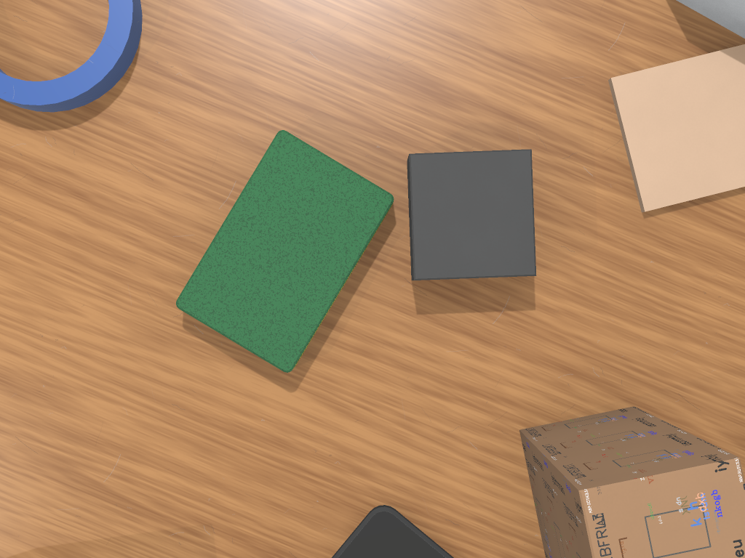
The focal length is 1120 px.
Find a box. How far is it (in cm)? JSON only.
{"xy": [471, 214], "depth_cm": 56.8}
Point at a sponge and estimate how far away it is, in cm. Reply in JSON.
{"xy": [285, 251], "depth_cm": 58.1}
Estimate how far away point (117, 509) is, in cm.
60.6
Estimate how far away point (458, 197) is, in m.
0.568
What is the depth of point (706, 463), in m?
0.432
